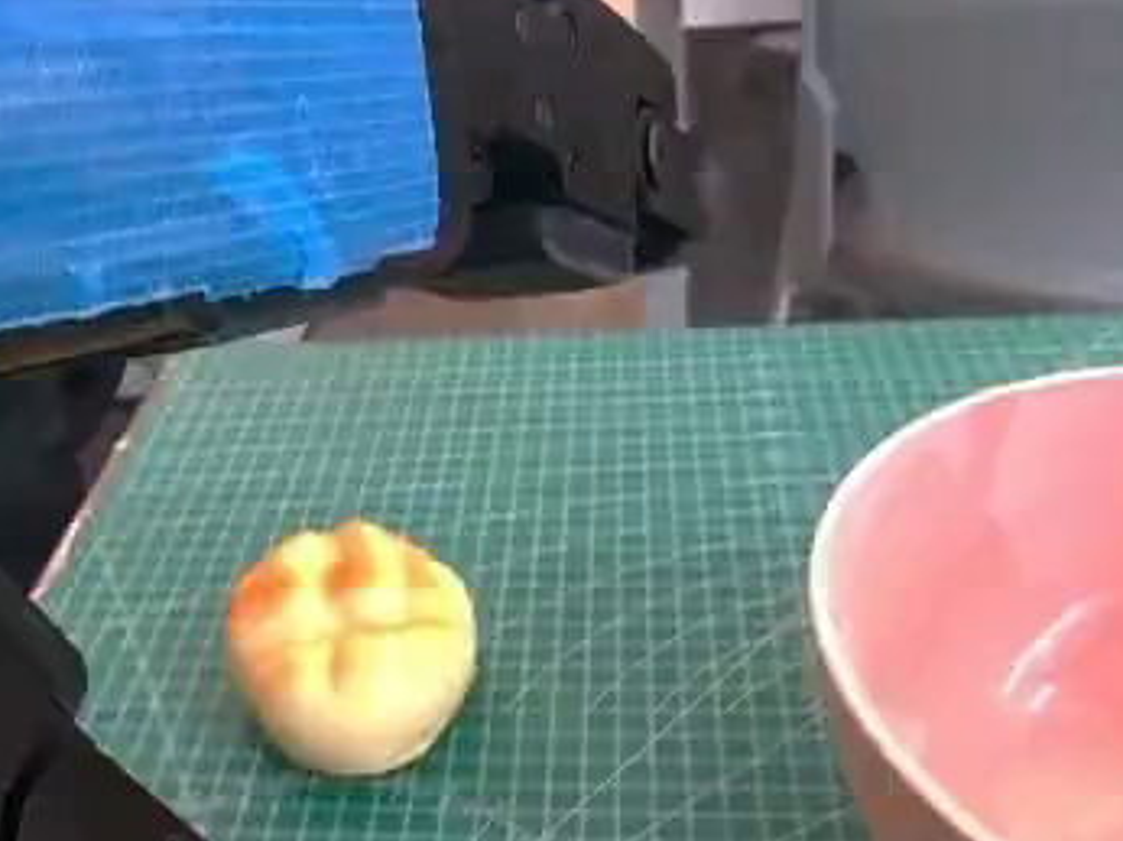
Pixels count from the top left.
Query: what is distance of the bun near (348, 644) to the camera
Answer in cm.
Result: 35.2 cm
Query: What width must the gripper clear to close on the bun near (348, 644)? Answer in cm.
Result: 7.3 cm
